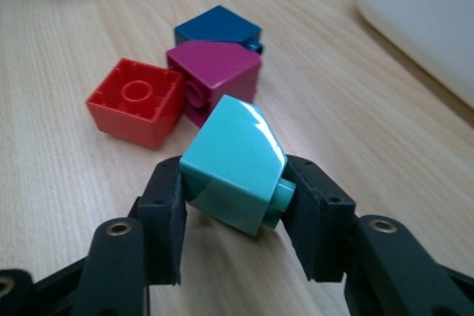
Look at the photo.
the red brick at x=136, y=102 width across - 1.5 inches
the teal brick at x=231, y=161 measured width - 1.2 inches
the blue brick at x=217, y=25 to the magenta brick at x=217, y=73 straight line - 1.3 inches
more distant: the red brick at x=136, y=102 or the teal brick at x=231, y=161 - the red brick
